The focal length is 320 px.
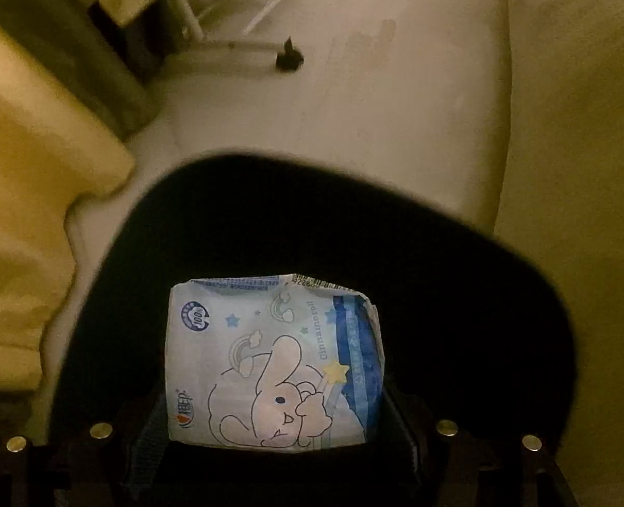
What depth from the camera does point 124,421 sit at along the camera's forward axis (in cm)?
6.7

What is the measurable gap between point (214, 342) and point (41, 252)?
47.9cm

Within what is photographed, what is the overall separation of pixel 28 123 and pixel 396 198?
1.453 feet

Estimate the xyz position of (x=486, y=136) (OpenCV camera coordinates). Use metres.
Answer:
(0.286, -0.194, 0.434)

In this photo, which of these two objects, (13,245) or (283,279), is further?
(13,245)

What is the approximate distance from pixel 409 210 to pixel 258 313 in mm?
69

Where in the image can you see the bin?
(428, 265)

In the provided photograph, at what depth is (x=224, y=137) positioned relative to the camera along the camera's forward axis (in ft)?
1.592

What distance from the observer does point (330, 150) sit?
0.454m

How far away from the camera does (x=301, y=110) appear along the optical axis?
0.484 m

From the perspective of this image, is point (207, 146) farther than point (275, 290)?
Yes

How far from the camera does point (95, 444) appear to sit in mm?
52

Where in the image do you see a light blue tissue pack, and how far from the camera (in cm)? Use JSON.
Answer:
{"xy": [274, 362], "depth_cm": 9.6}

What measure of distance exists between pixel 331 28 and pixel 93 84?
1.560ft

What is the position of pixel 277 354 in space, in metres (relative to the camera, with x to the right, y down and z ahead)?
(-0.011, 0.032, 0.097)

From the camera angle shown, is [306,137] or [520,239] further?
[306,137]

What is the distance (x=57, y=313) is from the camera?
431mm

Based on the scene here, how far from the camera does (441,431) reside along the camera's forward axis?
0.069 meters

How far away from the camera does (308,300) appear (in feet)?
0.354
